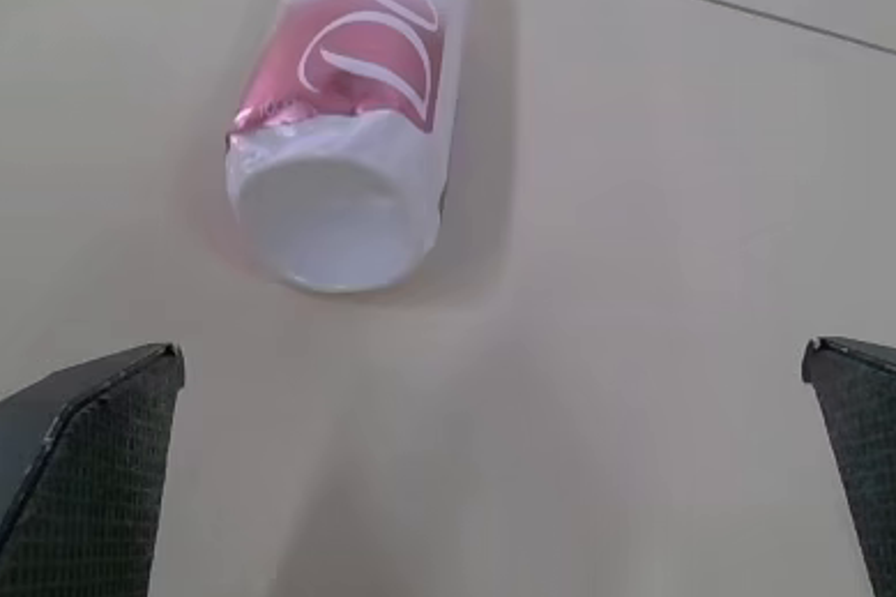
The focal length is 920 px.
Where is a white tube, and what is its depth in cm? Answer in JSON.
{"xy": [344, 125], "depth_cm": 14.2}
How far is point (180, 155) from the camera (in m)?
0.187
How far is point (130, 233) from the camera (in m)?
0.169
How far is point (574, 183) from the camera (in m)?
0.192
